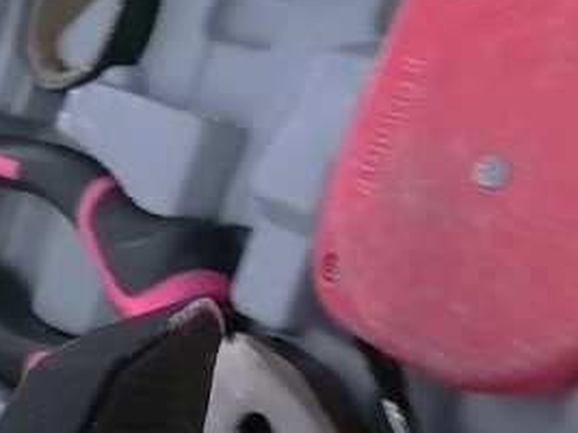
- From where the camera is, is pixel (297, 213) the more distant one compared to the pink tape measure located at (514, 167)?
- yes
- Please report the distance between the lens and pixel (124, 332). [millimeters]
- about 89 mm
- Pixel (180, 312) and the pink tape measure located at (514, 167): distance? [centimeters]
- about 4 cm
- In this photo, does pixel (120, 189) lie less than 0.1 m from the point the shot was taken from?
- no
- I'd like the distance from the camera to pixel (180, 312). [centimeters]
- about 10 cm
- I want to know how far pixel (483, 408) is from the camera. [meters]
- about 0.12 m
